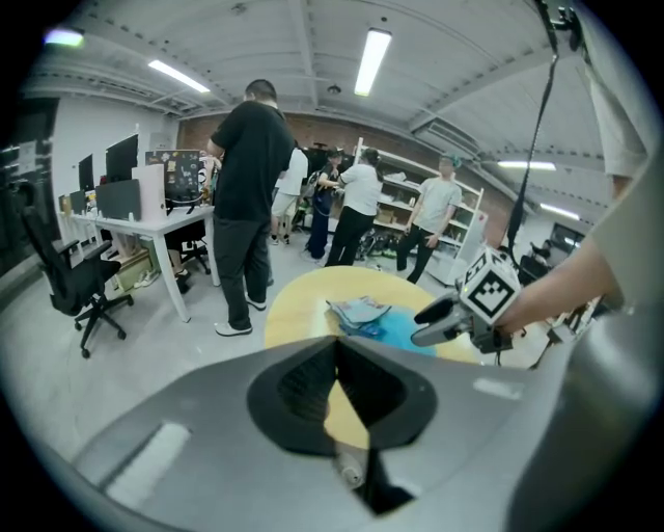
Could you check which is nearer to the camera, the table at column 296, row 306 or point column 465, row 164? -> table at column 296, row 306
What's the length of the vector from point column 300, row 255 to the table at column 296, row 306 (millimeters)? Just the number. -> 1966
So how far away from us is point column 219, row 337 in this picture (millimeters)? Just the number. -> 891
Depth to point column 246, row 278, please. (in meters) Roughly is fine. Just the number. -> 1.11
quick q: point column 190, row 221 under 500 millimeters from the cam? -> No.
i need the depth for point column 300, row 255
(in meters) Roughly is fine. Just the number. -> 2.32
